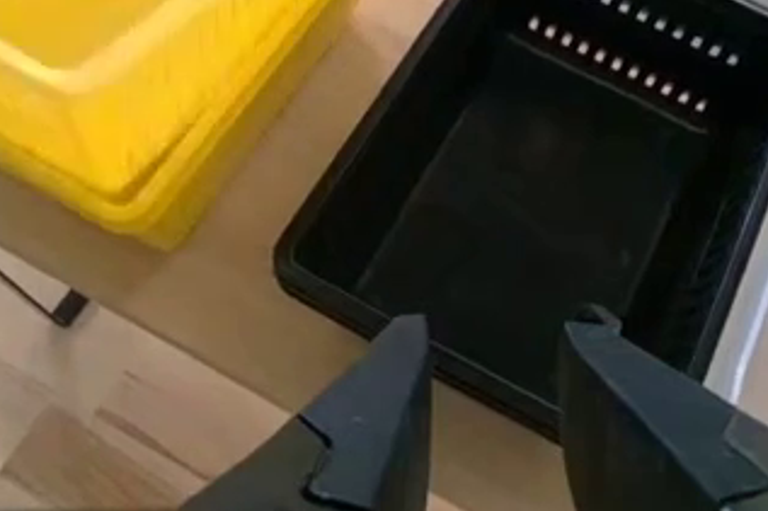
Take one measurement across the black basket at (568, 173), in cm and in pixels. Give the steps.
Real size: about 11.5 cm
Opposite edges: (389, 79), (744, 268)
Size in pixels = sqrt((744 - 389)^2 + (268 - 79)^2) = 402 px
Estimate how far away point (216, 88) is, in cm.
23.1
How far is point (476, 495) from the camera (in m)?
0.25
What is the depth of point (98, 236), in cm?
27.1
